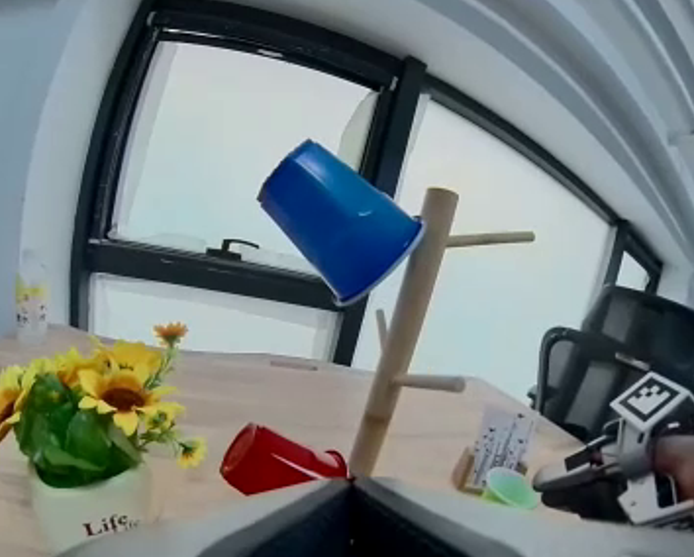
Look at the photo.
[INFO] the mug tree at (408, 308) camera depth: 185 millimetres
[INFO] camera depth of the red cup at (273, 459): 172 millimetres
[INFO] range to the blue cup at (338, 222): 148 millimetres
